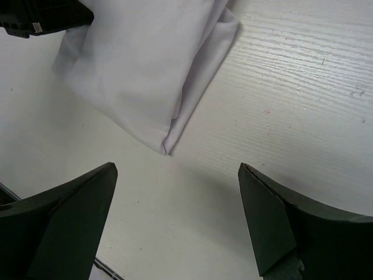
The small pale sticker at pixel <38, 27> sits 21 centimetres from the gripper's fingertips.
